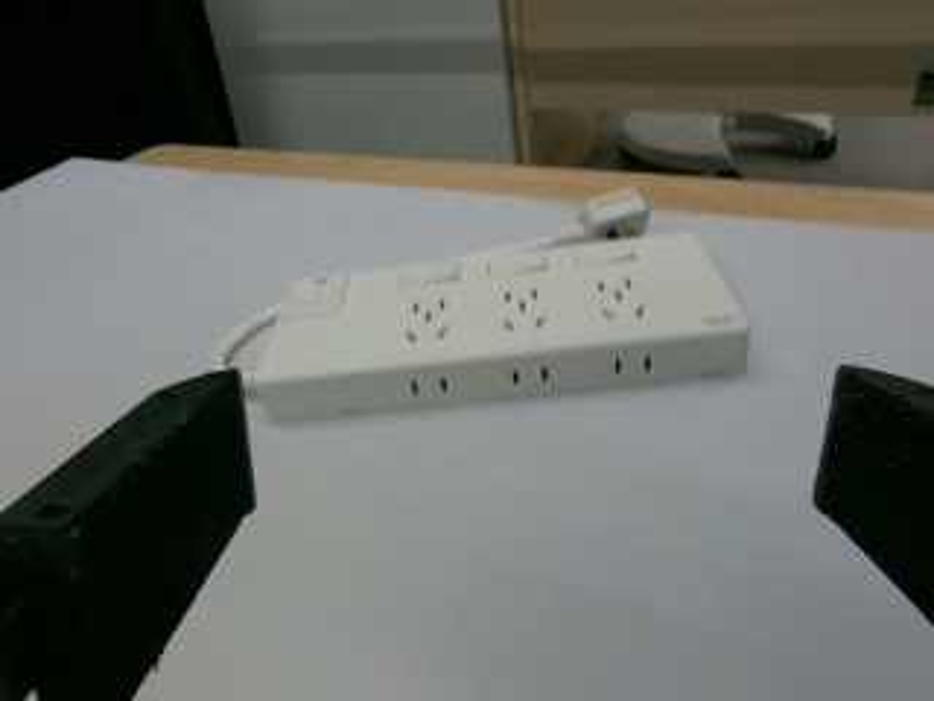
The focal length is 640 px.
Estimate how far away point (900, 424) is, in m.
0.080
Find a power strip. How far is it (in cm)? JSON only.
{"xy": [512, 331], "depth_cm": 27.9}
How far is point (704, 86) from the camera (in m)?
1.327
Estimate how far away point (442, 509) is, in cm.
23.7
